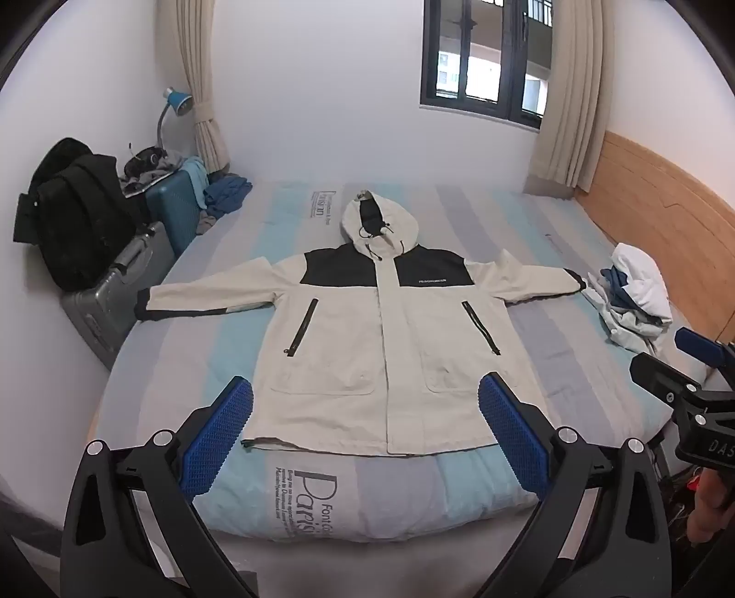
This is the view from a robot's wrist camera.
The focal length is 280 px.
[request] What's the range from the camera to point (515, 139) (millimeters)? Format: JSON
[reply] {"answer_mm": 1088}
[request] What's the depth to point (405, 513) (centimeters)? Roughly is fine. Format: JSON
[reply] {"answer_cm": 32}
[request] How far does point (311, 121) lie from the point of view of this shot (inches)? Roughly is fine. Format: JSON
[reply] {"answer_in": 40}
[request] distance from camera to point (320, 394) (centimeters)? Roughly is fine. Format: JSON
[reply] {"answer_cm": 44}
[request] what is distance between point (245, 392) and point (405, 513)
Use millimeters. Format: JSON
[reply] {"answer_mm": 364}
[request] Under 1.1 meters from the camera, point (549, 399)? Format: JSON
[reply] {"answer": true}
